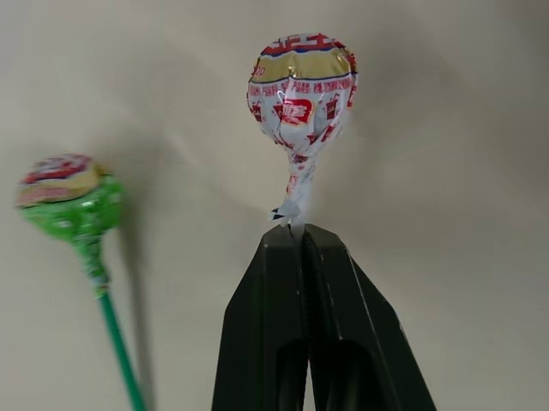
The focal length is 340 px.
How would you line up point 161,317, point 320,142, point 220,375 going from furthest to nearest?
point 161,317 → point 320,142 → point 220,375

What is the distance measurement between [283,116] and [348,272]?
4.1 centimetres

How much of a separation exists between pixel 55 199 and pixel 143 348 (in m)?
0.060

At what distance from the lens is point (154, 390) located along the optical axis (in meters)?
0.121

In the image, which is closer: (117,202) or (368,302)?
(368,302)

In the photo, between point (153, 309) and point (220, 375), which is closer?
point (220, 375)

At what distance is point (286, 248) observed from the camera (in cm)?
7.7

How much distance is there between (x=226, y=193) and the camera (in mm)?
117

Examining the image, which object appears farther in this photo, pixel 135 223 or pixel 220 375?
pixel 135 223

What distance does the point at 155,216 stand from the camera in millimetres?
120

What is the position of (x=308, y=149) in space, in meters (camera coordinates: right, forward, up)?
(0.009, 0.087, 0.015)

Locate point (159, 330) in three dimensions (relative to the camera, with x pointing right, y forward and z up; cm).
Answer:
(-4.1, 12.0, -4.4)

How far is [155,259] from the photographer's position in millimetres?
120

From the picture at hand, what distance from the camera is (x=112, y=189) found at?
0.113m

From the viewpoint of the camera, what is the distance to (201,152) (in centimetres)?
11.8

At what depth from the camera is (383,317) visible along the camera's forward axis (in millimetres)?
63

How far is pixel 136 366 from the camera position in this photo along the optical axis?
121mm

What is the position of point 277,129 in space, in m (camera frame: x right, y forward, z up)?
(0.001, 0.086, 0.020)

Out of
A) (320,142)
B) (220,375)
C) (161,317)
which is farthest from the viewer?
(161,317)

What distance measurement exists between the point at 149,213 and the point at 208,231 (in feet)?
0.074
